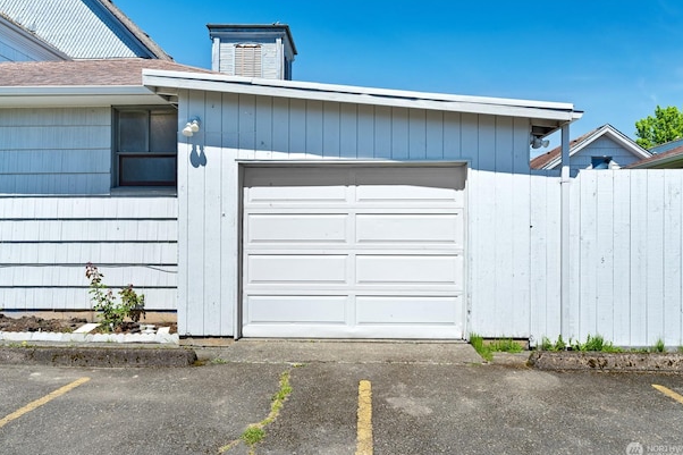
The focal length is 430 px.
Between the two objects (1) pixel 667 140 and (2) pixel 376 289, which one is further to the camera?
(1) pixel 667 140

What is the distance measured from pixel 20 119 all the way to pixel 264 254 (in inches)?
161

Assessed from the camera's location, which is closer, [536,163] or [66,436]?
[66,436]

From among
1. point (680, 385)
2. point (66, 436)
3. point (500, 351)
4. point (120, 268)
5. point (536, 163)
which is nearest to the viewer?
point (66, 436)

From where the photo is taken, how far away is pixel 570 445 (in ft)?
9.46

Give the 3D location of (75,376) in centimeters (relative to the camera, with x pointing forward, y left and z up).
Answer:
(427, 265, -148)

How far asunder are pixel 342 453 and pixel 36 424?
232cm

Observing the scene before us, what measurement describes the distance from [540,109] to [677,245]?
2.16 meters

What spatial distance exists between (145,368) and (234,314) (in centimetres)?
108

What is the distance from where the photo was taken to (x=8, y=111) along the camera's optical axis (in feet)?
19.9

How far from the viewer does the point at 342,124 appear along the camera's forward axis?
16.7 feet

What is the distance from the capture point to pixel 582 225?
480 cm

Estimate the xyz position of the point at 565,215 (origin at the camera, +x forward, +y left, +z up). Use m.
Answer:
(4.81, -2.54, 0.14)

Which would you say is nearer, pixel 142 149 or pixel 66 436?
pixel 66 436

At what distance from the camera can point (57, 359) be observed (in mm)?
4624

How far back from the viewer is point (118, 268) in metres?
5.99

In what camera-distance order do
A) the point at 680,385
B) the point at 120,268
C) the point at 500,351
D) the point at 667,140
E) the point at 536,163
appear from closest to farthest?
the point at 680,385, the point at 500,351, the point at 120,268, the point at 536,163, the point at 667,140

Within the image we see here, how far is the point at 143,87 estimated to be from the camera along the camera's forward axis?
212 inches

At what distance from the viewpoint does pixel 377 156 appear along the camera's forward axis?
5.09m

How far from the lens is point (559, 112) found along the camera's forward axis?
4729 mm

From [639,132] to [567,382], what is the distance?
49.0m

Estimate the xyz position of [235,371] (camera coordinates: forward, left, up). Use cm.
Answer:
(432, 107, -146)

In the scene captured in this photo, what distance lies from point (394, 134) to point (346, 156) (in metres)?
0.62
